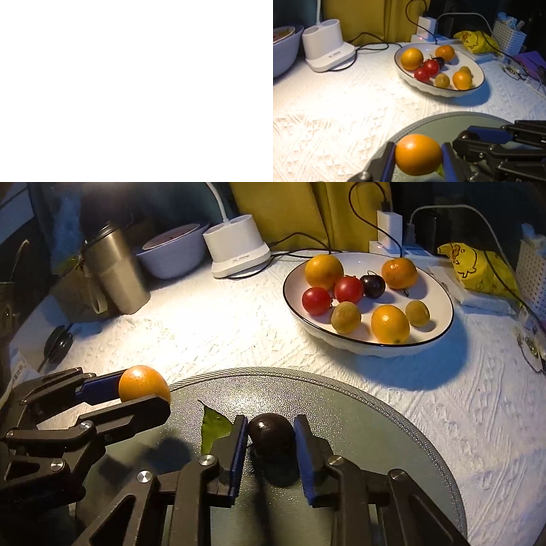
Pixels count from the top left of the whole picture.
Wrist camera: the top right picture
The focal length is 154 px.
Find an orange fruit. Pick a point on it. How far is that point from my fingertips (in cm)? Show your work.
Where the fingertips would meet: pixel (417, 149), depth ≈ 13.1 cm
Orange fruit: pixel (418, 154), depth ≈ 10.4 cm
Ahead = object depth - fingertip depth = 10.4 - 13.1 = -2.7 cm
Right of the fingertips ≈ 0.1 cm
Down from the fingertips ≈ -0.3 cm
Distance = √(ahead² + right² + down²) = √((-2.7)² + 0.1² + (-0.3)²) = 2.7 cm
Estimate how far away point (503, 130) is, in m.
0.156
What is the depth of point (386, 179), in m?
0.080
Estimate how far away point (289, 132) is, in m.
0.148
